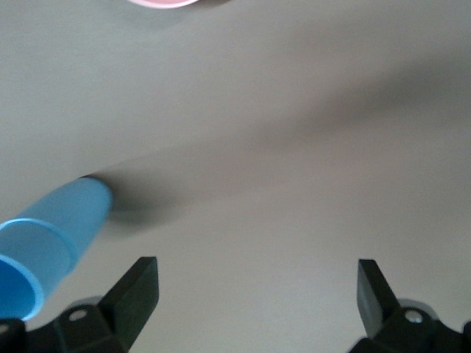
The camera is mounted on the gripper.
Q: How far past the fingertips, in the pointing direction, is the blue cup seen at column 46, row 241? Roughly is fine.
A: 5 inches
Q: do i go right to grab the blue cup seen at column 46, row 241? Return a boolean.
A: False
